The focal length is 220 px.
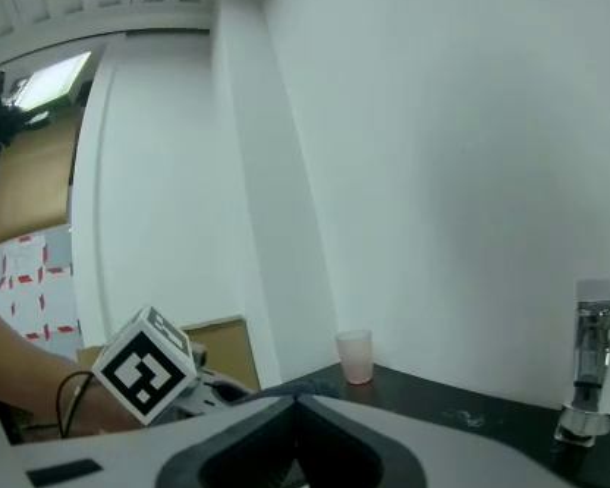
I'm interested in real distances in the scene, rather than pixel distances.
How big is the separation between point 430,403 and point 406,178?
397mm

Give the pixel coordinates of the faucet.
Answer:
(593, 358)

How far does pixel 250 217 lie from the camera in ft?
1.914

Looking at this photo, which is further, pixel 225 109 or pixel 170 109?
pixel 170 109

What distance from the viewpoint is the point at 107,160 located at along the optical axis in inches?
29.24

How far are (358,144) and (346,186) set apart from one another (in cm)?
10.3

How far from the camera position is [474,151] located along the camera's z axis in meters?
0.288

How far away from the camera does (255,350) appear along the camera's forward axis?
2.303 feet

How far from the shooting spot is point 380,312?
472 mm

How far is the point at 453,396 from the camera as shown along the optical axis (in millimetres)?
269

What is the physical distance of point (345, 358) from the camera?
0.412 m

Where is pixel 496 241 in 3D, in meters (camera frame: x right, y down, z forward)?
(0.277, -0.016, 0.270)

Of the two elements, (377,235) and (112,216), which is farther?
(112,216)

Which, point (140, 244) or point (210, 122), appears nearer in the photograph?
point (140, 244)

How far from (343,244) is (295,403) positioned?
50.2cm

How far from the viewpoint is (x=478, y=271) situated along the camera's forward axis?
0.292 m

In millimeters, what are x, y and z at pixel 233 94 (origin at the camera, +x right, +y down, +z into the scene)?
(-224, -504, 668)

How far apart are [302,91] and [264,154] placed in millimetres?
259
